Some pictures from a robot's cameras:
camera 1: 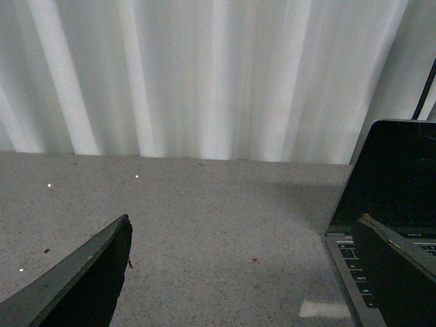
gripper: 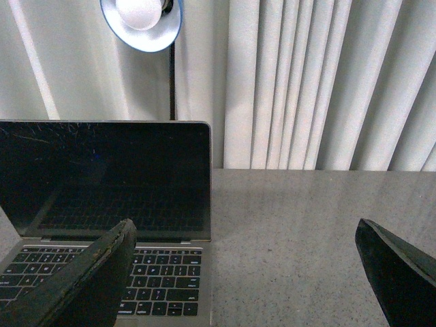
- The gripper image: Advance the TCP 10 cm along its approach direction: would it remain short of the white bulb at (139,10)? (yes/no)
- yes
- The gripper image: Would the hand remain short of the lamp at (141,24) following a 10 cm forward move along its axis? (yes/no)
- yes
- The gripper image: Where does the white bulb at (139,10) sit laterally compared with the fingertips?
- left 11.1 cm
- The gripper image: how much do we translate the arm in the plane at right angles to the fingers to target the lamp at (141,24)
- left 11.2 cm and up 5.5 cm
